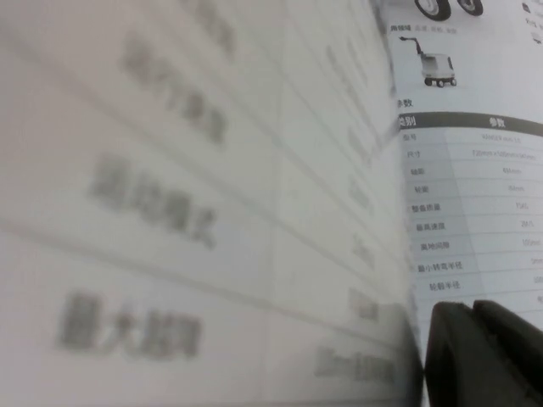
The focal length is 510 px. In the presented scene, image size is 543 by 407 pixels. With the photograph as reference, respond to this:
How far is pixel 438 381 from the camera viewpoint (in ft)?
0.349

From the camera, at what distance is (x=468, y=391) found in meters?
0.079

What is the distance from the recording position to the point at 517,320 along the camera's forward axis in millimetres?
100

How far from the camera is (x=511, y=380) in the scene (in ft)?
0.261

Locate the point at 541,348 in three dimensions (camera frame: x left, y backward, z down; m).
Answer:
(-0.047, -0.089, 0.024)

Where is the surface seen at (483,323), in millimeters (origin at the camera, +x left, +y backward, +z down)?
(-41, -99, 22)

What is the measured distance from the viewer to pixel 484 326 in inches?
3.85

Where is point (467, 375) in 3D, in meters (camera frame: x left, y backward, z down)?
(-0.032, -0.082, 0.026)

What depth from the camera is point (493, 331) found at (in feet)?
0.315

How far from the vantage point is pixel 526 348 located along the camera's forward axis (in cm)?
8.9

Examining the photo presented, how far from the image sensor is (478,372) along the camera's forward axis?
0.270 feet

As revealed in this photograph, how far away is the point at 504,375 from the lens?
8.1cm
